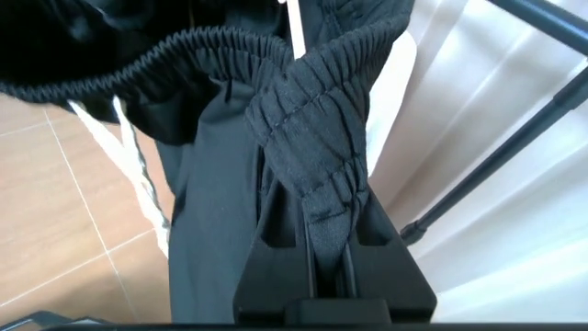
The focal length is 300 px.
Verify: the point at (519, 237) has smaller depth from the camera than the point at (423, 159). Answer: Yes.
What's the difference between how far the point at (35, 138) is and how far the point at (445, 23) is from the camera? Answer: by 799 mm
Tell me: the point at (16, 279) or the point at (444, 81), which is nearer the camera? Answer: The point at (444, 81) sits closer.
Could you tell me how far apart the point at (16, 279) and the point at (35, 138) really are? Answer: I get 701 mm.
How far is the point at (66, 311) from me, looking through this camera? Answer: Roughly 1016 mm.
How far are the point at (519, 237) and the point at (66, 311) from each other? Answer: 1393 mm
